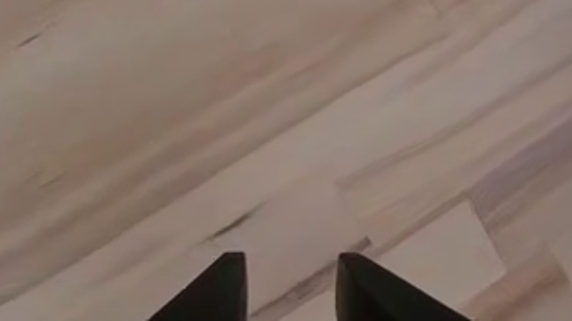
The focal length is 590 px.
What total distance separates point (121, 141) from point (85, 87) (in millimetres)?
26

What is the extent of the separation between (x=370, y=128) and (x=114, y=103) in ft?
0.372

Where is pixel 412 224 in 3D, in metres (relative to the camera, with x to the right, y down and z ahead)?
(0.058, 0.030, 0.273)

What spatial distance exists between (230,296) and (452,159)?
0.212 meters

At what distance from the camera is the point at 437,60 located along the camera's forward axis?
0.908ft

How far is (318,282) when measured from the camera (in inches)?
10.28

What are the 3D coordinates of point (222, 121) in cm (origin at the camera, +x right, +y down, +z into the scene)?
(-2.7, -1.7, 25.1)

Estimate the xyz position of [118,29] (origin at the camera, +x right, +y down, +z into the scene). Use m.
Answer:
(-0.070, -0.054, 0.241)

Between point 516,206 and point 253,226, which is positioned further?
point 516,206

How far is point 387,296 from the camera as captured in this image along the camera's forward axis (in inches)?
3.39

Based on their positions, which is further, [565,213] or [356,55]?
[565,213]

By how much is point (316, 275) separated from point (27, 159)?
0.435 ft

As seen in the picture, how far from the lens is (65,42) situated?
9.27 inches

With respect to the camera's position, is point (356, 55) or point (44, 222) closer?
point (44, 222)

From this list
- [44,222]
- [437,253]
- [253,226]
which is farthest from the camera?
[437,253]

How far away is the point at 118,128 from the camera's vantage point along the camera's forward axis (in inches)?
9.46

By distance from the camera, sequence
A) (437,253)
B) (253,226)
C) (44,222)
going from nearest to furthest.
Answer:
(44,222) < (253,226) < (437,253)

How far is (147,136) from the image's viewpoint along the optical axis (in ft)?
0.798

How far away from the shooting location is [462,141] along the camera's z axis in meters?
0.280

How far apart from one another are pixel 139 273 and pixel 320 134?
99mm

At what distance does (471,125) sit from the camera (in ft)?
0.922

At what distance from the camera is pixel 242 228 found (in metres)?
0.253

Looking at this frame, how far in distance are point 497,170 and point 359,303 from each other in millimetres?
214
